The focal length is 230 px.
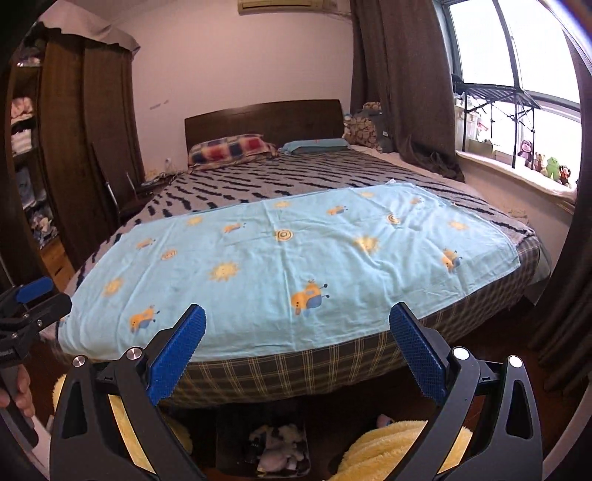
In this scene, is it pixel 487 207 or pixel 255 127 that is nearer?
pixel 487 207

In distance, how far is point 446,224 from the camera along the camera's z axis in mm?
488

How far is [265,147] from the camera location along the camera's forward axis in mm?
1581

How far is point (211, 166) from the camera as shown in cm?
154.9

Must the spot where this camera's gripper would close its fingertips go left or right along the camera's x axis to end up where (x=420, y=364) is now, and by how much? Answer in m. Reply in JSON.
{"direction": "right", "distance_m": 0.050}

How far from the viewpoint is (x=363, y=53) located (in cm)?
153.3

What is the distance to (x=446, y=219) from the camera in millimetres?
519

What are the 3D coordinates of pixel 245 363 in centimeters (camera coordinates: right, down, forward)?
(-7.3, 17.4, 29.5)

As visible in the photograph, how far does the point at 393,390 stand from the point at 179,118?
242.0 cm

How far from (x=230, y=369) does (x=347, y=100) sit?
7.639 feet

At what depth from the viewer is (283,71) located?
1667mm

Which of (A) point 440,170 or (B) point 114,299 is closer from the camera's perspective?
(B) point 114,299

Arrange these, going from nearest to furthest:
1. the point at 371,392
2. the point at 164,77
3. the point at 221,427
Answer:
the point at 221,427
the point at 371,392
the point at 164,77

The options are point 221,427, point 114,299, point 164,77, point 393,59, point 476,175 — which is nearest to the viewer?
point 114,299

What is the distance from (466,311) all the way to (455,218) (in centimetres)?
28.2

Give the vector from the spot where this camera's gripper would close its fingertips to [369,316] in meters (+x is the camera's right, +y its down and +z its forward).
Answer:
(0.109, 0.073, 0.187)

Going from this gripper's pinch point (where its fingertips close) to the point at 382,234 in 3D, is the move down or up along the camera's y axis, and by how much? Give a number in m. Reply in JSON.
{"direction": "up", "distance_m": 0.056}

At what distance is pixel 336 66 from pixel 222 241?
2.14 m

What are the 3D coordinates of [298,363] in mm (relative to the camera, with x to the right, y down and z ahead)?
(5, 176, 304)

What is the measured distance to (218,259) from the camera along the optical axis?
46.2 centimetres

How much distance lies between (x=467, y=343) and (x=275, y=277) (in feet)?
2.83

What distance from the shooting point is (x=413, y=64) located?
0.96 meters

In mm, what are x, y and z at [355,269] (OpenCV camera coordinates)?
(100, 43, 370)

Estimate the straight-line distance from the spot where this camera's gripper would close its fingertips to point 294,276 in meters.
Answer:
0.25

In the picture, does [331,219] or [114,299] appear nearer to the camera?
[114,299]

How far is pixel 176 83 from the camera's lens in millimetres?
1528

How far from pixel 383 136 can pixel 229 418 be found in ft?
6.42
